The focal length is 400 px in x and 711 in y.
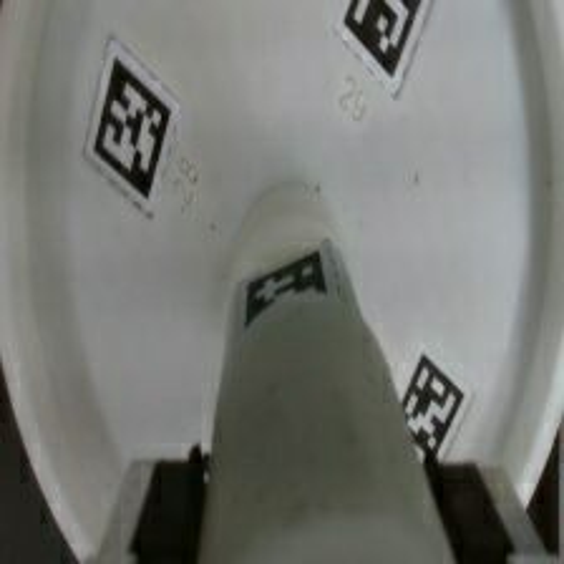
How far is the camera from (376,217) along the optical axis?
0.143 metres

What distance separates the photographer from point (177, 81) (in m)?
0.133

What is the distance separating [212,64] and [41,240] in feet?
0.237

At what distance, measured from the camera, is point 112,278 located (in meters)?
0.147

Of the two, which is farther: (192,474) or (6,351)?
(6,351)

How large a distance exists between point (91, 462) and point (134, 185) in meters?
0.069

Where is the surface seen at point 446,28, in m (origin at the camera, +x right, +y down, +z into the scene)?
(0.053, -0.046, 0.131)

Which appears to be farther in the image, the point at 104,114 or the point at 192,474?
the point at 104,114

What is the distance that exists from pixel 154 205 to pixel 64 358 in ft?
0.167

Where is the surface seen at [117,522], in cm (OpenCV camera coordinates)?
(-3.4, 2.8, 8.0)

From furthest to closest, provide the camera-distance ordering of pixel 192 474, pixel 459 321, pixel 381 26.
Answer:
pixel 459 321, pixel 381 26, pixel 192 474

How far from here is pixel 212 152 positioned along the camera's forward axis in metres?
0.138

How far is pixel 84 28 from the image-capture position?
13.0 centimetres

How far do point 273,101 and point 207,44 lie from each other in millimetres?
24

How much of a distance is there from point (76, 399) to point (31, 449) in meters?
0.018

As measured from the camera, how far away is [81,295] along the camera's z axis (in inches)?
5.82

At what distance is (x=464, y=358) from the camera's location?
154mm

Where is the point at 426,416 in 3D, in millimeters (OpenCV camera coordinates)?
(56, 31, 159)

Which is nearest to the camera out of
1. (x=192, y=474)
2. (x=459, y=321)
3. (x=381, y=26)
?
(x=192, y=474)

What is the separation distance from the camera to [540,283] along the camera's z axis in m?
0.145

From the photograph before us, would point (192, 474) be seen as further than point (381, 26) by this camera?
No

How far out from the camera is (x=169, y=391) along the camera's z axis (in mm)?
156

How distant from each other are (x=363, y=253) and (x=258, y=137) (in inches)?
1.77
